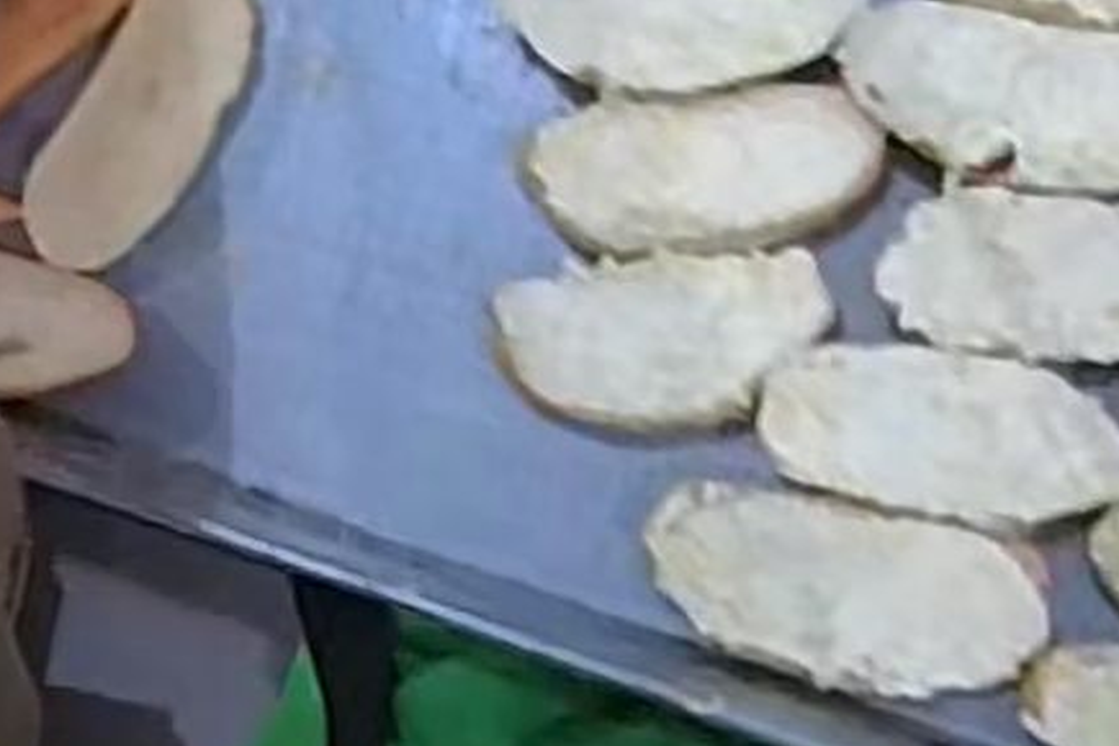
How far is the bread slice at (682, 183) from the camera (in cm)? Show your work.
Opposite edges: (525, 185), (887, 155)
Real span ≈ 9.1 cm
Apparent span = √((887 − 525)² + (185 − 155)²) = 363 px
Focal length ≈ 1720 px
Depth = focal length × real span ÷ apparent span = 1720 × 9.1 ÷ 363 = 43.1 cm
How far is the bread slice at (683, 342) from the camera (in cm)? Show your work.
Opposite edges: (496, 349), (835, 316)
Real span ≈ 8.4 cm
Apparent span = √((835 − 496)² + (349 − 316)²) = 341 px
Depth = focal length × real span ÷ apparent span = 1720 × 8.4 ÷ 341 = 42.4 cm
